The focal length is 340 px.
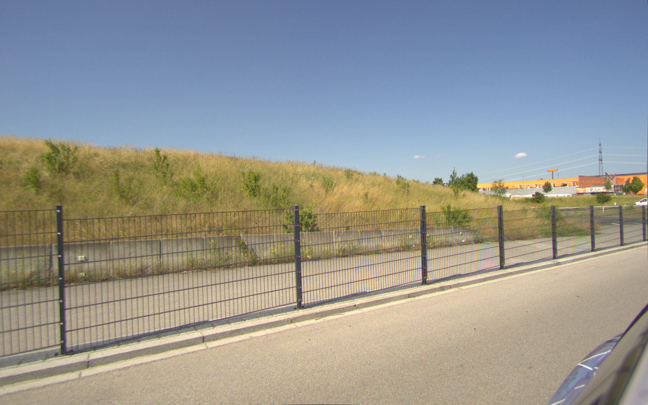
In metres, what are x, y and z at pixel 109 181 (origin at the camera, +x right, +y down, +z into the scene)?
(-9.10, -0.71, 14.50)

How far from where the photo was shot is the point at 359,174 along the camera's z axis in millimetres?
27025

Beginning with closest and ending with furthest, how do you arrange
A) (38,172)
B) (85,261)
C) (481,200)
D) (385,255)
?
(85,261) < (385,255) < (38,172) < (481,200)

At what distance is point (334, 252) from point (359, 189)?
10.4 metres

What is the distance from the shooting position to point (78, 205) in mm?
11581

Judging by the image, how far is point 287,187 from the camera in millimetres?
16382

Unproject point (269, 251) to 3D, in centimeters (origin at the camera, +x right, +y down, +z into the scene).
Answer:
(-143, 144, 949)

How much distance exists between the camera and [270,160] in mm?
26283

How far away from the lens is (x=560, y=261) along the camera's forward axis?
8.20 m

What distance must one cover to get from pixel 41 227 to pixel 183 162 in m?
9.77

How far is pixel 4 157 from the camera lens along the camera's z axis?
15108mm

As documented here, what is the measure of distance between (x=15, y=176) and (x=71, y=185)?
5.54 ft

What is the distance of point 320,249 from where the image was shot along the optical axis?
10.3 metres

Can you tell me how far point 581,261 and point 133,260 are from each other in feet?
35.2

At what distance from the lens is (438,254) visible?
34.4 ft

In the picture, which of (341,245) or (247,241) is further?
(341,245)

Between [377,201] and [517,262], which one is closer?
[517,262]

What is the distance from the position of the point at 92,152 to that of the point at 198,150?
295 inches

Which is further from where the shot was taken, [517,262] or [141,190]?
[141,190]

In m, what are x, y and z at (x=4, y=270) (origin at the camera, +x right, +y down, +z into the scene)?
(-5.94, 1.31, 6.32)

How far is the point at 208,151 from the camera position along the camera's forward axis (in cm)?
2468

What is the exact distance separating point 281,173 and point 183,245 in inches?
485

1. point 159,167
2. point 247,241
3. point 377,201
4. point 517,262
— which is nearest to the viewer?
point 517,262
